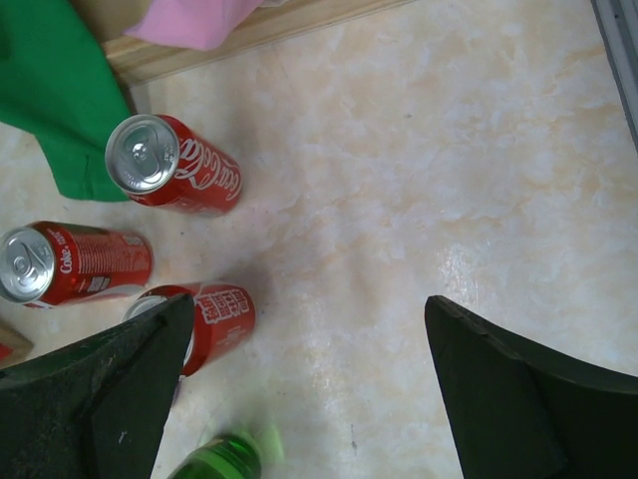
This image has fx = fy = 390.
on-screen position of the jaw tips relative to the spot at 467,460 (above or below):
above
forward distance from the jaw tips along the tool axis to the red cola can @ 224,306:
0.071 m
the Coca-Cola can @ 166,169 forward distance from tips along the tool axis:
0.123 m
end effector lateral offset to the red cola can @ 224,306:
left by 0.066 m
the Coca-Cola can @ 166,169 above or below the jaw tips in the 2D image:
above
